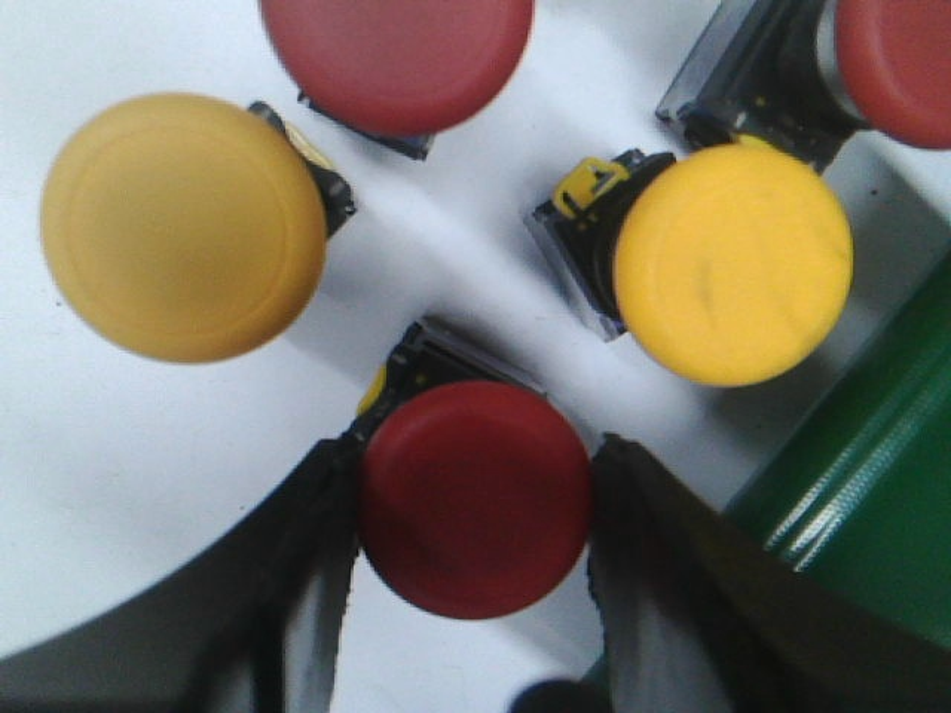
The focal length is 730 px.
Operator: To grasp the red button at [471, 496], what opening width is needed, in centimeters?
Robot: 3.8 centimeters
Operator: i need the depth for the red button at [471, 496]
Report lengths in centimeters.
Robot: 11.9 centimeters
